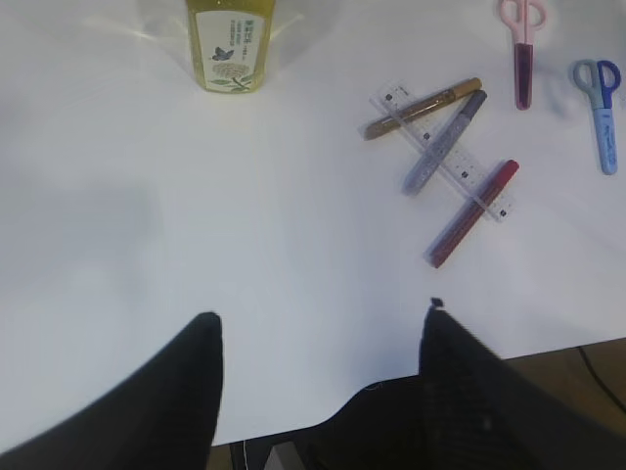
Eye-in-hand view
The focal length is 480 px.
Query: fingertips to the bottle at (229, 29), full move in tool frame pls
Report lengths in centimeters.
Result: Roughly 6.0 centimetres to the left, 7.5 centimetres up and 24.3 centimetres forward.
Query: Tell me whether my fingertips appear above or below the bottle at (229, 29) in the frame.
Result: The fingertips appear below the bottle at (229, 29) in the frame.
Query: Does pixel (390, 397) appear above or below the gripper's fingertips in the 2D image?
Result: In the 2D image, pixel (390, 397) is below the gripper's fingertips.
